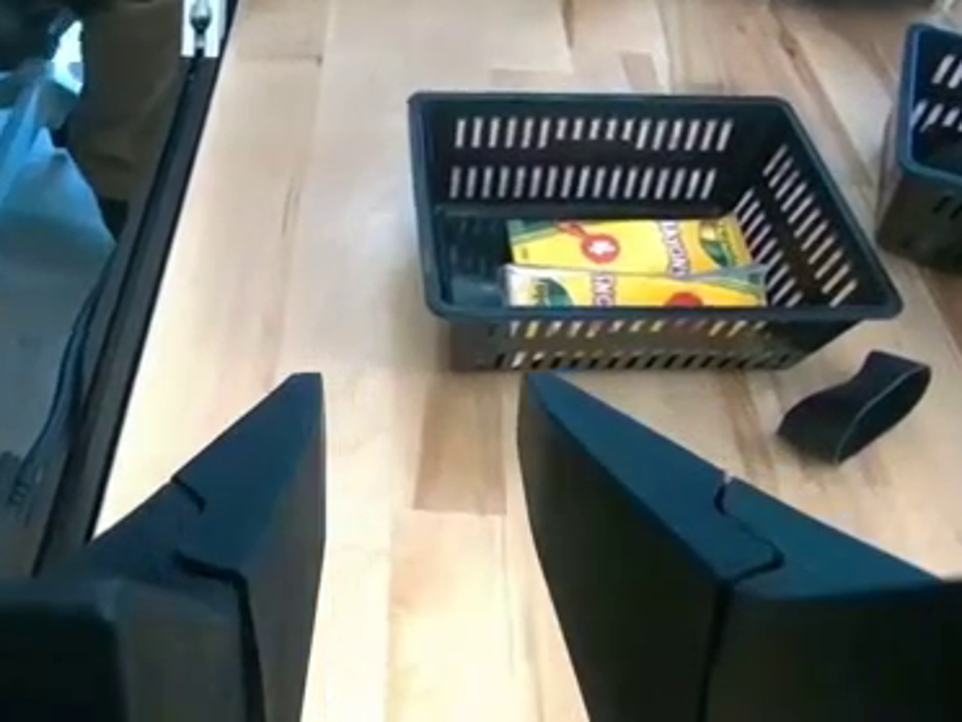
measured fingertip distance to the small black clip seen at column 839, row 417	23.1 cm
lateral correction for the yellow crayon box seen at column 539, row 285	right
camera depth of the yellow crayon box seen at column 539, row 285	30.3 cm
the black basket seen at column 523, row 156 sideways distance from gripper	5.7 cm right
